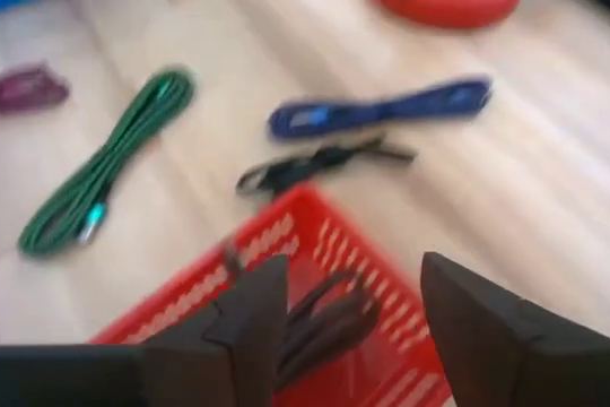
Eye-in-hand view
Q: up or down in the cam view to aim at the red basket at (385, 374)
A: down
Q: Which way is the red basket at (385, 374) from the fingertips, left or right, and how far in cm? Leave out the unit. Use signs: + is right.
A: +2.2
Q: What advance is still needed to bring the fingertips level with the red basket at (385, 374) in cm? Leave out the unit.
A: 5.6
